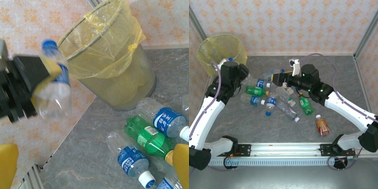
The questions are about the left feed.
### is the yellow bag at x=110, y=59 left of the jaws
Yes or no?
No

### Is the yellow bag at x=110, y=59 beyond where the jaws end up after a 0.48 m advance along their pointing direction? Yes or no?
No

